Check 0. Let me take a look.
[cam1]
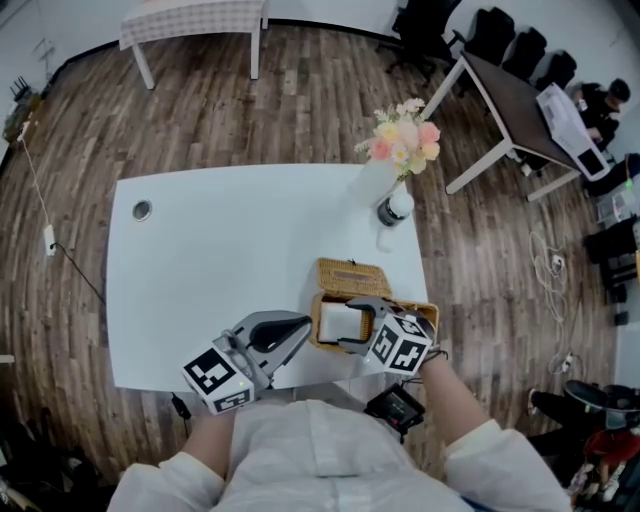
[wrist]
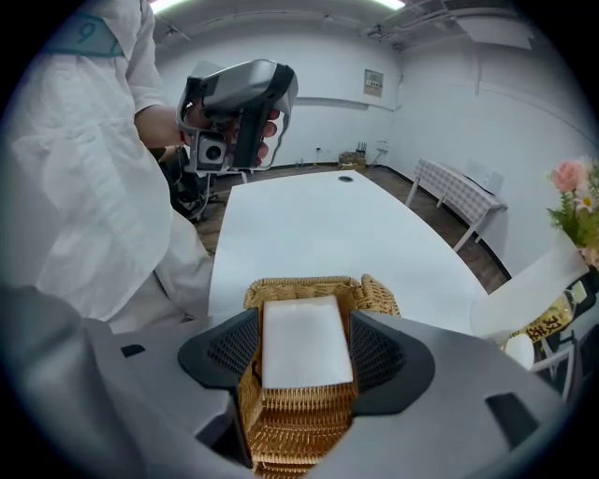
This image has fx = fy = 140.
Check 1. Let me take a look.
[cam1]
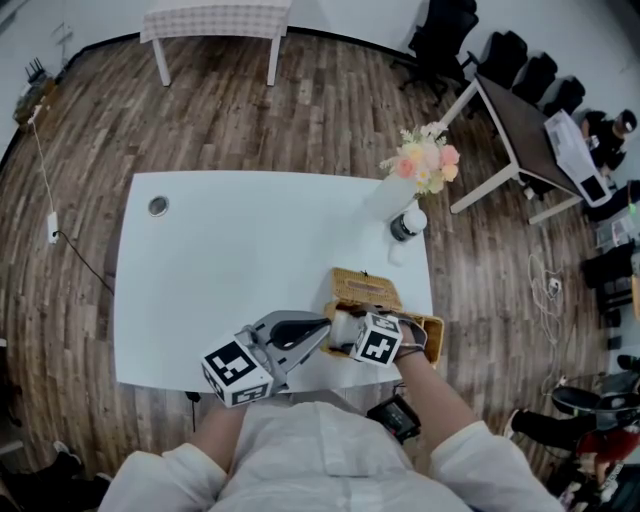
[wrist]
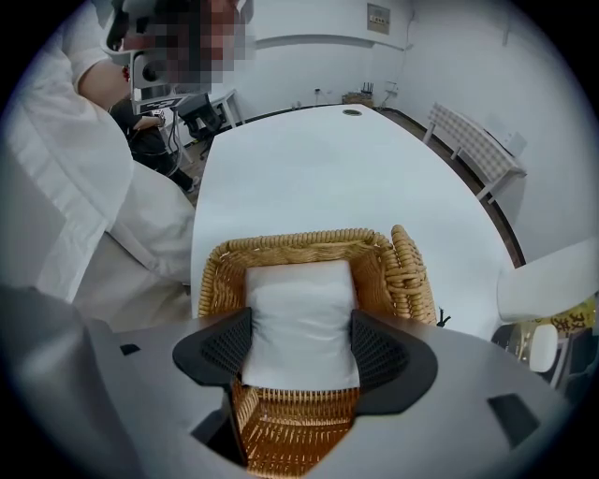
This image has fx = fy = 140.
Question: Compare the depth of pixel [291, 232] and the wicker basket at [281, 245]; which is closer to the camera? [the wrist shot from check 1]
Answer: The closer one is the wicker basket at [281, 245].

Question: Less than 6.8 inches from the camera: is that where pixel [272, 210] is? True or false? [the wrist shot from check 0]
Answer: False

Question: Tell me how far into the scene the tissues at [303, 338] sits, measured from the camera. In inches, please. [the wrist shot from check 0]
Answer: Its depth is about 5.5 inches.

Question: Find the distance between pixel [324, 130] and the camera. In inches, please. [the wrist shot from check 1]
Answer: 12.5 inches, roughly.

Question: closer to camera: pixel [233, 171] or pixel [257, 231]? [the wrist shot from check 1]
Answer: Pixel [257, 231] is closer to the camera.

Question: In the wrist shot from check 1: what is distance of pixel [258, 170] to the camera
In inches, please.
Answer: About 10.6 inches from the camera.

